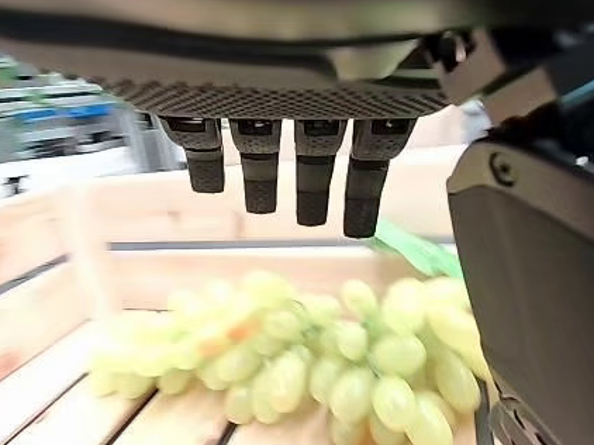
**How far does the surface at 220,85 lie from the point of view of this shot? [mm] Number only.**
63

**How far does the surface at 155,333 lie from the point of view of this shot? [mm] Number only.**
253

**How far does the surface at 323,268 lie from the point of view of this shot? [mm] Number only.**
314

